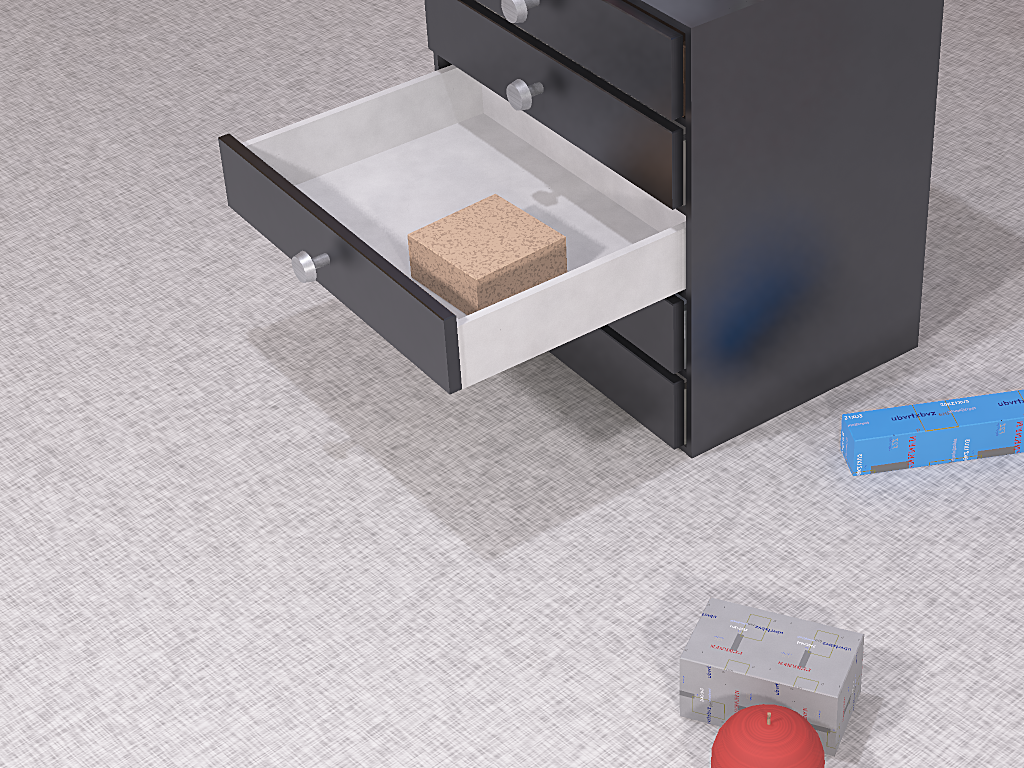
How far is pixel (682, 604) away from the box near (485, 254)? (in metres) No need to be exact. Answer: 0.3 m
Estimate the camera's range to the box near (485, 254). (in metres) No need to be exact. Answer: 1.8 m
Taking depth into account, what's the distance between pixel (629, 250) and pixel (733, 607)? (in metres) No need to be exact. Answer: 0.3 m
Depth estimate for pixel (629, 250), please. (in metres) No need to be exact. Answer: 1.8 m
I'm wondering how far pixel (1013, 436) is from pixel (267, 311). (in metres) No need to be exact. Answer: 0.7 m
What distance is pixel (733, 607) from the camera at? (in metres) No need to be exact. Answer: 1.7 m
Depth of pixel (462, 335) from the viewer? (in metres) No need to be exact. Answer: 1.7 m
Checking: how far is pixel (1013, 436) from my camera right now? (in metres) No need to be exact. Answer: 1.9 m
